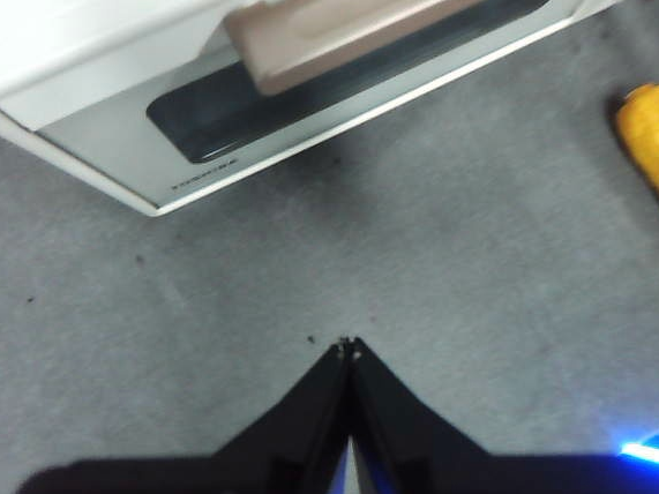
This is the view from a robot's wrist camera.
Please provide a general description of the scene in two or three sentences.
A pale appliance with a dark window, a brownish handle and Toshiba lettering stands at the top of the view on a grey surface. A yellow object is partly visible at the right edge, and a dark gripper extends into the view from the bottom. A few small dark specks are scattered across the surface.
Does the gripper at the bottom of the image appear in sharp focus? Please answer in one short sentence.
No, the gripper appears soft and blurred.
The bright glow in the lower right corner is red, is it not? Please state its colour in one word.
Blue
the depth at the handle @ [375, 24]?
About 169 millimeters
